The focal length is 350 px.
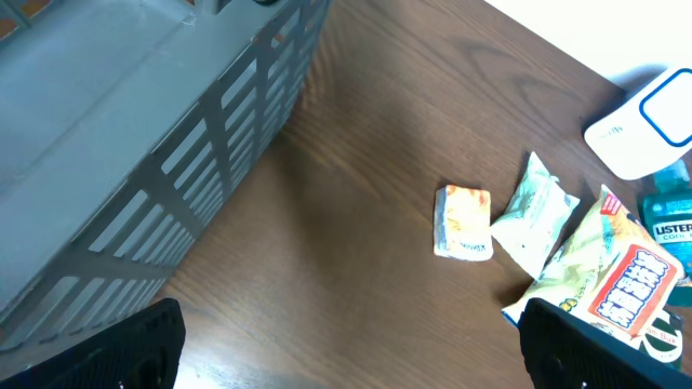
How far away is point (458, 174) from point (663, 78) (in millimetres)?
278

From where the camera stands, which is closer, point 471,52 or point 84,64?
point 84,64

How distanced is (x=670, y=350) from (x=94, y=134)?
0.536 m

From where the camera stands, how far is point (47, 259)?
78 mm

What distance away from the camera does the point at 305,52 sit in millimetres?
237

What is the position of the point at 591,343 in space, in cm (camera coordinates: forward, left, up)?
(6.7, -4.7, -2.8)

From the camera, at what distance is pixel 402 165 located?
397mm

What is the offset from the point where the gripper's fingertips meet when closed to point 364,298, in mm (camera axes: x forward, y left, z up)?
(252, -17, -68)

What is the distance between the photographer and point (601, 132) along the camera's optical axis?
0.446 meters

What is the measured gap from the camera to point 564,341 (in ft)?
0.244

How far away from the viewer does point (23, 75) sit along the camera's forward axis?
0.313 meters

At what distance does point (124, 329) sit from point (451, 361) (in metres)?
0.341

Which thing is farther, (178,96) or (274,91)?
(274,91)

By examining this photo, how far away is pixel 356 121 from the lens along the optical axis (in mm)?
400

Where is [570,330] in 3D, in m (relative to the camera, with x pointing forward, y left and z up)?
(0.073, -0.046, -0.028)

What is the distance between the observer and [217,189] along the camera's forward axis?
0.807 ft

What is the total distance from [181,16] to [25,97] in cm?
15.8

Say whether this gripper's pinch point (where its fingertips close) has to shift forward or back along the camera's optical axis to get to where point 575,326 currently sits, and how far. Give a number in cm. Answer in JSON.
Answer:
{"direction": "back", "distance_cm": 2.3}

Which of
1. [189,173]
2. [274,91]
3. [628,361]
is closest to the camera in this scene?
[628,361]

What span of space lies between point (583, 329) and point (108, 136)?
0.113 m

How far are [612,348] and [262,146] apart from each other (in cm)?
29.2

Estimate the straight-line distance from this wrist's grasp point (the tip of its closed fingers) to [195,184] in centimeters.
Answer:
12.2

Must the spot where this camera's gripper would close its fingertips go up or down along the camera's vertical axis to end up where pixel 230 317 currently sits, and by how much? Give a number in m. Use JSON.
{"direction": "down", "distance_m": 0.077}

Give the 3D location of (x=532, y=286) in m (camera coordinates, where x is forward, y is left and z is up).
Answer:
(0.373, -0.197, -0.098)

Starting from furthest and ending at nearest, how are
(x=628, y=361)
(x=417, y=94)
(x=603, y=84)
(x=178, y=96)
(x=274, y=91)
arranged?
(x=603, y=84) > (x=417, y=94) > (x=274, y=91) > (x=178, y=96) > (x=628, y=361)

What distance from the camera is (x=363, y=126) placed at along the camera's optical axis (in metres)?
0.400

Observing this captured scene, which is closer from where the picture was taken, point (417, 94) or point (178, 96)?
point (178, 96)
